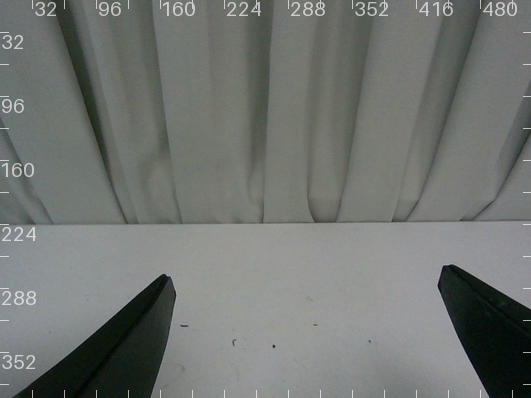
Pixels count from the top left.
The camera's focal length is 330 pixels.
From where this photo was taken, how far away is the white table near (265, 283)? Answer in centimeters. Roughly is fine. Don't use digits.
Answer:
forty-seven centimetres
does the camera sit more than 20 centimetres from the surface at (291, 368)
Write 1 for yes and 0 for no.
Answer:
1
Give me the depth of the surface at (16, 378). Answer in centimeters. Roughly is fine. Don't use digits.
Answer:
thirty-five centimetres
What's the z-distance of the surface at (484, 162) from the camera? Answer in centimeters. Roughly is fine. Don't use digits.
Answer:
fifty centimetres
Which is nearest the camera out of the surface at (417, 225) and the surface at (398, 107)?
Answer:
the surface at (398, 107)
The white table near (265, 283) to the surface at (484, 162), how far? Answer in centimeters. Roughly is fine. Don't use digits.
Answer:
thirty-eight centimetres
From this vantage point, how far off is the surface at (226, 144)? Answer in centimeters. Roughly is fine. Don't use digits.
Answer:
forty-nine centimetres
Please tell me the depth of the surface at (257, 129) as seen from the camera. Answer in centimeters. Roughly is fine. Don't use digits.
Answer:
forty-nine centimetres
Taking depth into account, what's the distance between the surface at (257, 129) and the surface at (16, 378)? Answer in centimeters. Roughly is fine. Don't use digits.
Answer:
forty-two centimetres
